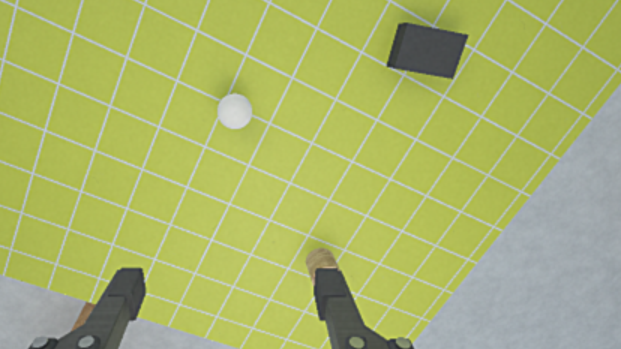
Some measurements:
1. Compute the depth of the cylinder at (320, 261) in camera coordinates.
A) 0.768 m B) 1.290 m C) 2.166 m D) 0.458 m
D)
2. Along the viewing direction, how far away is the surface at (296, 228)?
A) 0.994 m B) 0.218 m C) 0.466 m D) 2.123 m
C)
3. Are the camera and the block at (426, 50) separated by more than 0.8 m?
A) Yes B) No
B)
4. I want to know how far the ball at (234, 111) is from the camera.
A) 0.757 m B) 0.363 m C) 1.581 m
B)
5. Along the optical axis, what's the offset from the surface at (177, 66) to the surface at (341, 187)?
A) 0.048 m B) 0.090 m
B)
